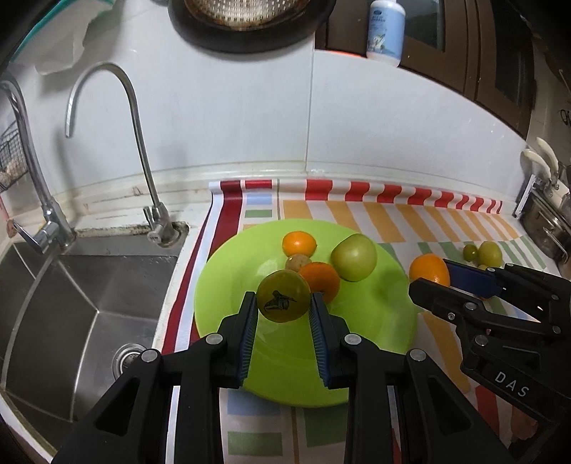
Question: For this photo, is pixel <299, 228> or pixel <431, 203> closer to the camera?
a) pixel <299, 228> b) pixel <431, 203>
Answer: a

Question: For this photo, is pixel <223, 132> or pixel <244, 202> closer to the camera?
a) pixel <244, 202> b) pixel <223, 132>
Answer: b

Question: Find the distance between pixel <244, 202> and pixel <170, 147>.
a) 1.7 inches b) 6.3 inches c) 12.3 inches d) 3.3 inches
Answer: b

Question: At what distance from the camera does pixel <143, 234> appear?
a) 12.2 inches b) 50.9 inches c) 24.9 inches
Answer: a

